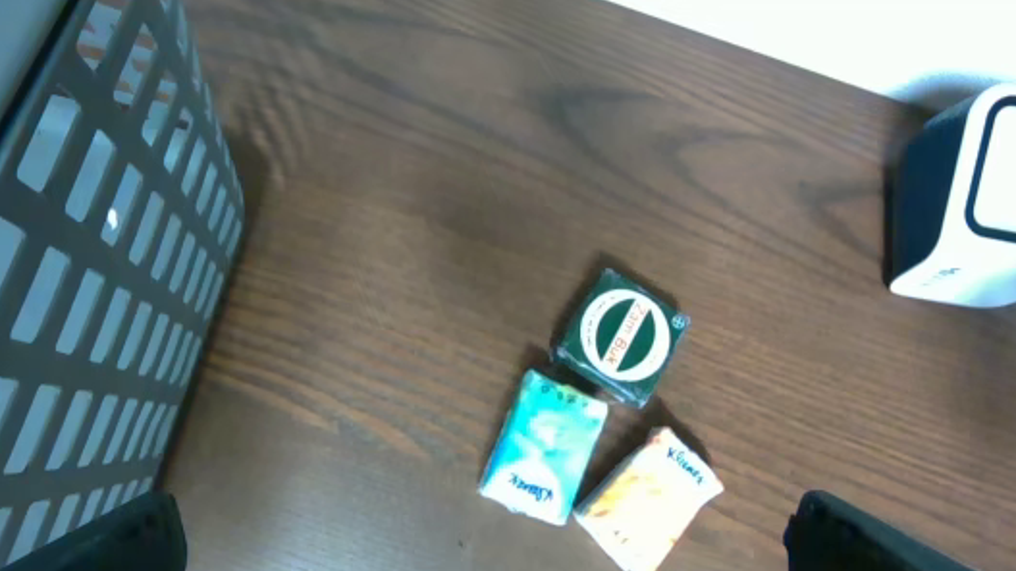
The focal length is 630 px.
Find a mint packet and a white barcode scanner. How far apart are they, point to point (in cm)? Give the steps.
Mint packet: at (556, 419), depth: about 35.5 cm
White barcode scanner: at (991, 172), depth: about 37.1 cm
Gap in the image plane: about 30.0 cm
Depth gap = 37.1 - 35.5 = 1.6 cm
Distance = sqrt(gap in the image plane^2 + depth gap^2) = sqrt(30.0^2 + 1.6^2) = 30.0 cm
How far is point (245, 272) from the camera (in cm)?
38.9
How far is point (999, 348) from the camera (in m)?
0.432
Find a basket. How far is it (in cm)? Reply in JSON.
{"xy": [54, 199], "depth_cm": 16.5}
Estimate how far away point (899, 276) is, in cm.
41.8
